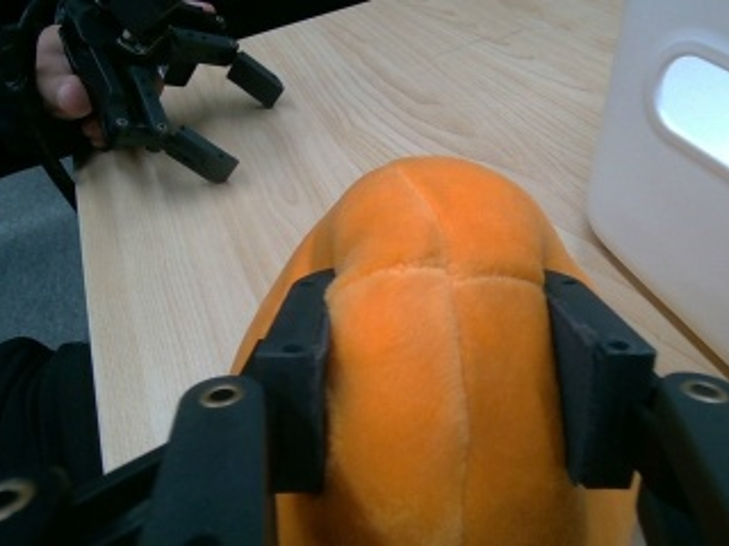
Compute the depth of the plush at (436, 228) in camera coordinates. Report lengths in cm. Tell me briefly. About 8.8 cm.
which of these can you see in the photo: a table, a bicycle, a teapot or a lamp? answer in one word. table
Which one's further back, the spot at pixel (411, 112) or the spot at pixel (199, 251)? Tell me briefly. That's the spot at pixel (411, 112).
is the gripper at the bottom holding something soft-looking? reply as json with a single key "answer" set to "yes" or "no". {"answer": "yes"}
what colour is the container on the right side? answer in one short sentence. the container on the right is white.
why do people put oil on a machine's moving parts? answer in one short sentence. oil reduces friction so the parts move smoothly and wear out more slowly.
